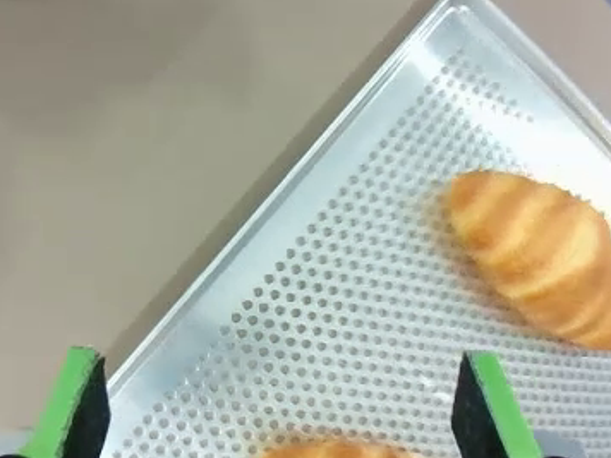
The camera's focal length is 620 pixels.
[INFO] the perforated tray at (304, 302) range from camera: 30.2 centimetres
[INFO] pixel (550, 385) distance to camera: 33.1 centimetres
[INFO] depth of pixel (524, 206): 28.9 centimetres
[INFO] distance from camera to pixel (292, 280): 30.1 centimetres
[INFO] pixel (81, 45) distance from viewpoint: 28.4 centimetres
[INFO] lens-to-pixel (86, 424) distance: 11.3 centimetres
